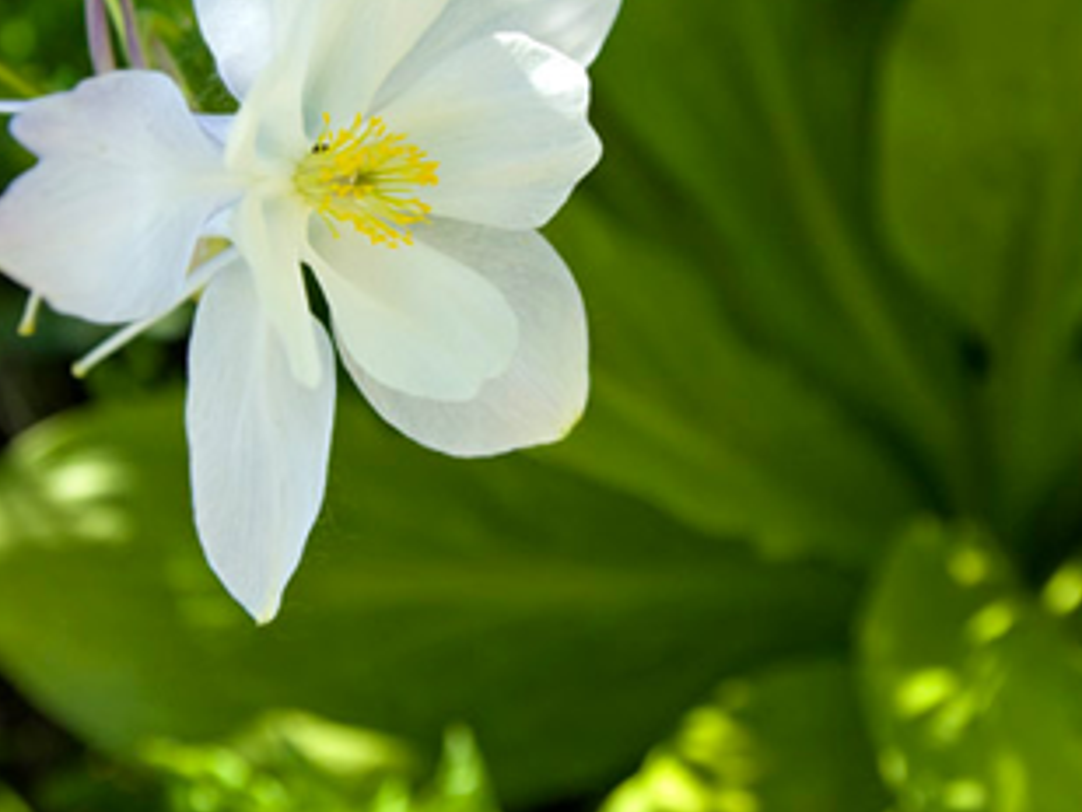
* **range to the large green leaf at column 362, row 600:** 403 millimetres
* **estimated depth of the white columbine flower at column 330, row 180:** 251 millimetres
* **true length of the pale blue-tinged petal at column 253, row 442:** 30 millimetres
* **the pale blue-tinged petal at column 253, row 442 span across:** 12 millimetres
